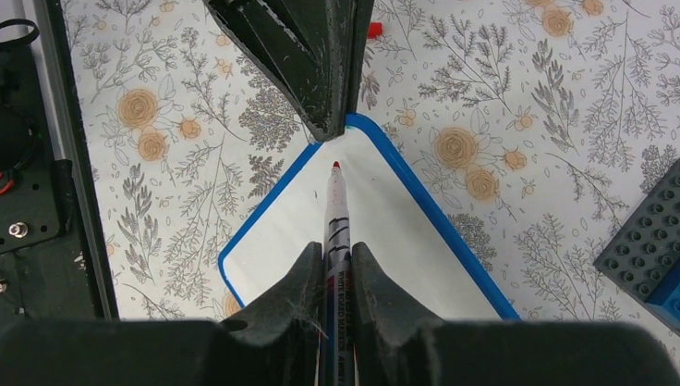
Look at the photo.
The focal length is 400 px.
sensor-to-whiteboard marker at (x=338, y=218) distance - 155mm
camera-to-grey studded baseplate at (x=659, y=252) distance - 341mm
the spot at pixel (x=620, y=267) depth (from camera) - 342mm
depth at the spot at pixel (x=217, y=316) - 352mm
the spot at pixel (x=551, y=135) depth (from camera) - 369mm
